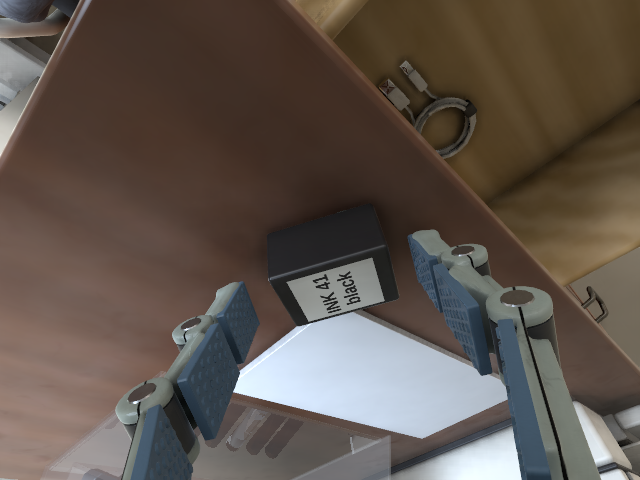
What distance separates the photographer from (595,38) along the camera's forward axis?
37.3 cm

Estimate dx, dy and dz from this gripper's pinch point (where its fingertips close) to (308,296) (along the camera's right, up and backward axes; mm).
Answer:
(-10, -2, -15)

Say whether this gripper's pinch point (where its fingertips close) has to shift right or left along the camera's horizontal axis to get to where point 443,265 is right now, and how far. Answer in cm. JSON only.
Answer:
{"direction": "right", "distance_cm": 3.9}

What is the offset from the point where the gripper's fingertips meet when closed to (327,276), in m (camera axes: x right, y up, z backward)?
(-0.001, 0.008, -0.007)

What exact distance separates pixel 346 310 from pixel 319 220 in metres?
0.047

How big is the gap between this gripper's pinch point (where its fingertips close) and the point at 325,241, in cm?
2.7

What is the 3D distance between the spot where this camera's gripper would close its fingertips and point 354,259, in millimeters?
20

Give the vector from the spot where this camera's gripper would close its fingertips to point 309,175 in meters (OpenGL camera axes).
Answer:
(-0.010, 0.054, -0.007)

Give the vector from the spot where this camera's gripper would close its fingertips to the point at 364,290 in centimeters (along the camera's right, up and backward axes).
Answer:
(1.7, 0.1, -1.8)

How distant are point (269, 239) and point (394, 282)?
6.4cm

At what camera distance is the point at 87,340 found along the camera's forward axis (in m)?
0.239

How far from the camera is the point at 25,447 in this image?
1.087 feet

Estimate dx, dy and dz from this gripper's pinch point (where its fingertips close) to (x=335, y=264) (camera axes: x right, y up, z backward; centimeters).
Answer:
(0.2, 1.4, -0.3)

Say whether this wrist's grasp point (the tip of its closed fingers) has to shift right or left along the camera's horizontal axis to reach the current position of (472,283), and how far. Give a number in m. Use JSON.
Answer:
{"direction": "right", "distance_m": 0.042}

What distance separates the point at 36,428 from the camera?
31.0 cm

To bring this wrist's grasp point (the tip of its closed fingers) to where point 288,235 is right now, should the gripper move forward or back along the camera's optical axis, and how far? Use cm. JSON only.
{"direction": "forward", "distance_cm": 2.1}

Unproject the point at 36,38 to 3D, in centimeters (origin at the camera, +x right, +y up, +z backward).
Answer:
(-60.7, 43.1, -82.8)

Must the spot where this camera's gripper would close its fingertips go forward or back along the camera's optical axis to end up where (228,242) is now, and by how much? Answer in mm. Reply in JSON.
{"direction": "forward", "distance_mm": 29}

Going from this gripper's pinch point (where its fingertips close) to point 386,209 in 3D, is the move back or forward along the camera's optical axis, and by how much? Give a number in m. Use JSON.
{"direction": "forward", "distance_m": 0.027}

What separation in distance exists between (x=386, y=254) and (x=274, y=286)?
53 mm
